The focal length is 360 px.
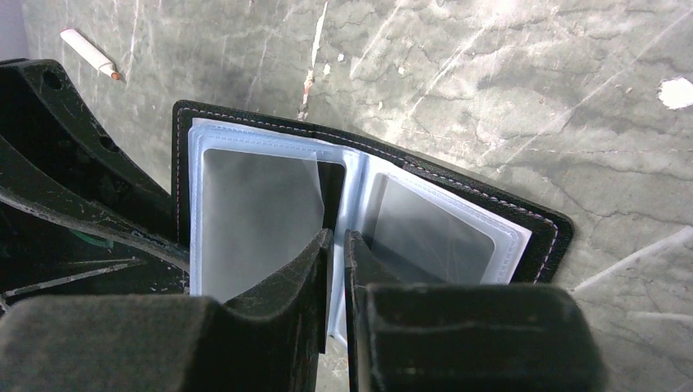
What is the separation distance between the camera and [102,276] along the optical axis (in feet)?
0.472

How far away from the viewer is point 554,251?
4.03 inches

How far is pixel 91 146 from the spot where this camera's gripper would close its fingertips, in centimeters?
11.7

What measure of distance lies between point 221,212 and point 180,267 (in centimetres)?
3.7

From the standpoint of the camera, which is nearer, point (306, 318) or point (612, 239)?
point (306, 318)

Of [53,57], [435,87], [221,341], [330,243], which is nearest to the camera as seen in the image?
[221,341]

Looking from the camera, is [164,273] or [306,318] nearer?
[306,318]

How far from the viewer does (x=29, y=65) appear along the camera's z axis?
0.144m

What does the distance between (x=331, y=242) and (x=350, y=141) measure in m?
0.042

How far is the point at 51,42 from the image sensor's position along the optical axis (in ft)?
1.263

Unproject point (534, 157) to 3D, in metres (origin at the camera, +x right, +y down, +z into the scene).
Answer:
(0.054, -0.011, 0.104)

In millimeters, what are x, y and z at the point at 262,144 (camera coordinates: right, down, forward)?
(-34, -19, 132)

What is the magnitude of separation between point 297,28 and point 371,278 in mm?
115

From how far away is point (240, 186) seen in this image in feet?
0.435

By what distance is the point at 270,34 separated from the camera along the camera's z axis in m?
0.164

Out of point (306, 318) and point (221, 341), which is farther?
point (306, 318)

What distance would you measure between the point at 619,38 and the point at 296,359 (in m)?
0.104

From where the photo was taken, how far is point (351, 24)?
0.134 metres

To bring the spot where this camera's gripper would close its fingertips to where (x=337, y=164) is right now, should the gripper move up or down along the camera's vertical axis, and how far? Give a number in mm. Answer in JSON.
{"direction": "up", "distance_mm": 31}

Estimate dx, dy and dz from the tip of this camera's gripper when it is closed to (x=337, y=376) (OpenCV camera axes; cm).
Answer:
(-0.3, 7.8, 3.8)

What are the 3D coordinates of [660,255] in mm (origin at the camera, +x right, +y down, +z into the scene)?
(79, 16, 90)

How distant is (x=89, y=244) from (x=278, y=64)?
0.359 ft

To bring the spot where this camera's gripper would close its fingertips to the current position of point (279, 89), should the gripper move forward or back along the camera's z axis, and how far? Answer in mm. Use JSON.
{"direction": "forward", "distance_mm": 18}

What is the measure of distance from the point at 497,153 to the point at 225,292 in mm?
117

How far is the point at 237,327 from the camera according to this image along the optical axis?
41 millimetres

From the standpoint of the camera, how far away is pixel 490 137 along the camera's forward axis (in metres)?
0.111

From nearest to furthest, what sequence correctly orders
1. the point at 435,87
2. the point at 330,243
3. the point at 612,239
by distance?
the point at 612,239
the point at 435,87
the point at 330,243
